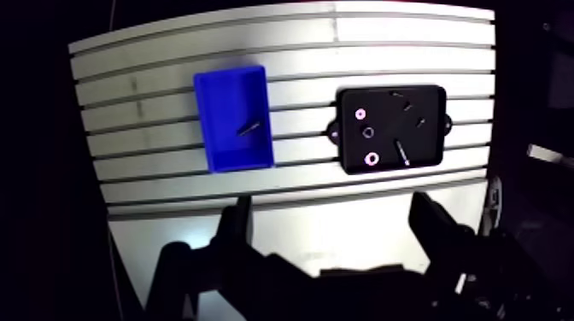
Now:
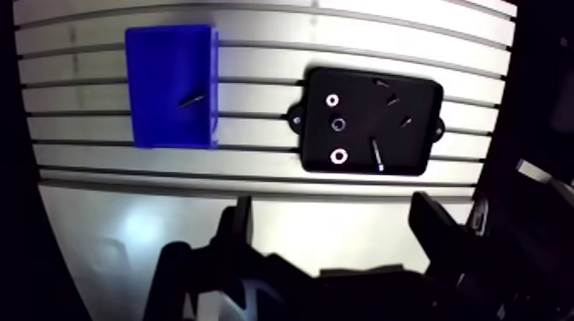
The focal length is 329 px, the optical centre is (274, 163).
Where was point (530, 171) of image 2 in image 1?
[540, 154]
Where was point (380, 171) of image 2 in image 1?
[406, 166]
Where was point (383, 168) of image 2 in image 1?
[408, 163]
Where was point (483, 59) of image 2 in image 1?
[474, 60]
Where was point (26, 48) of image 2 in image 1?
[88, 99]
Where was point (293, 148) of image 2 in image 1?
[334, 157]
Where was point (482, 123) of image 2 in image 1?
[482, 113]
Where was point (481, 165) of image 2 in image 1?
[488, 148]
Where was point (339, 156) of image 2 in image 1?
[372, 159]
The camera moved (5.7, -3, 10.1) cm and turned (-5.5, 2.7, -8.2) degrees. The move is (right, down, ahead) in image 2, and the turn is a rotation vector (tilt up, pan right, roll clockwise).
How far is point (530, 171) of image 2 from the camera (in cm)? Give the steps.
Same point in image 1: (540, 154)
Lens distortion: too large to triangulate
Depth by eye ≈ 152.6 cm
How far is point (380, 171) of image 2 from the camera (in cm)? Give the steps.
Same point in image 1: (406, 166)
Lens distortion: too large to triangulate
Depth by eye ≈ 48.0 cm
